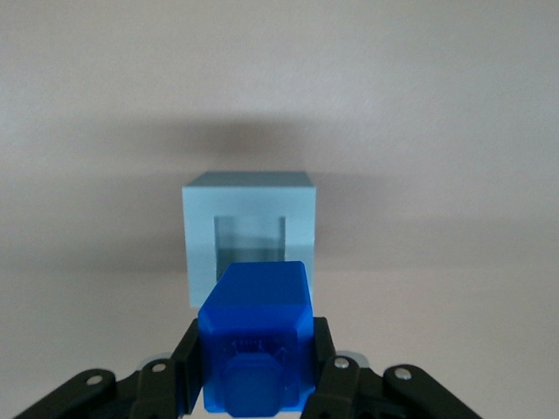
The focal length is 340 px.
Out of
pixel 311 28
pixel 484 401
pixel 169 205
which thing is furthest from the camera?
pixel 484 401

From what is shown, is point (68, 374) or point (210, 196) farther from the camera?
point (68, 374)

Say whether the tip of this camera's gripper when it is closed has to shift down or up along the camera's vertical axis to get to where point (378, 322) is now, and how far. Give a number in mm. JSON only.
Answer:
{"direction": "down", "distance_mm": 61}

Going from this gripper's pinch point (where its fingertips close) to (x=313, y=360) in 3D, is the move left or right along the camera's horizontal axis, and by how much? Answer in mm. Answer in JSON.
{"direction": "right", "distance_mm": 22}

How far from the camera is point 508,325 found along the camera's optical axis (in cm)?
34.4

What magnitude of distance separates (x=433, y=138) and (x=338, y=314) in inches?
7.51

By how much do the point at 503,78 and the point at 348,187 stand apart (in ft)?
0.53

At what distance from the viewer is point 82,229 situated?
1.027 ft

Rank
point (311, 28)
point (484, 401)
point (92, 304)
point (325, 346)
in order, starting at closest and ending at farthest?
point (325, 346) < point (311, 28) < point (92, 304) < point (484, 401)

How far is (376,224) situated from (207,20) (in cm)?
23.0

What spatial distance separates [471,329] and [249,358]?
1.014ft

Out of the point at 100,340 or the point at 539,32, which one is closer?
the point at 539,32

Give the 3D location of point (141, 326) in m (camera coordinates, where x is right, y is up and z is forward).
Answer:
(-0.143, -0.118, 0.338)

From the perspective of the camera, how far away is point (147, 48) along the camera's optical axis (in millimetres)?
278

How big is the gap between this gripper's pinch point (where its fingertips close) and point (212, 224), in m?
0.10

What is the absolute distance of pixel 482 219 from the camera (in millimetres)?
317

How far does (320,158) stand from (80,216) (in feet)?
0.75

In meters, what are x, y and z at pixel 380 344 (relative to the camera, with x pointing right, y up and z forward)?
(0.100, -0.139, 0.347)

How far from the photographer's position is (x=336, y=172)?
0.999 ft

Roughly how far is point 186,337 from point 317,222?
0.20 metres

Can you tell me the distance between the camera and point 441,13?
0.28 metres

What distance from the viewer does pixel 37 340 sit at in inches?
13.35

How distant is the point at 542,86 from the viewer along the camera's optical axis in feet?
0.95

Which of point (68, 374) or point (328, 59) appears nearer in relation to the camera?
point (328, 59)

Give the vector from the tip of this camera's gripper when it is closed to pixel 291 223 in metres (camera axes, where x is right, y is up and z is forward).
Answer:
(0.015, 0.044, 0.081)

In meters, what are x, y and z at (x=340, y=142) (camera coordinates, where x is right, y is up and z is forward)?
(0.050, 0.060, 0.298)

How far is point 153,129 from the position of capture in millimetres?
293
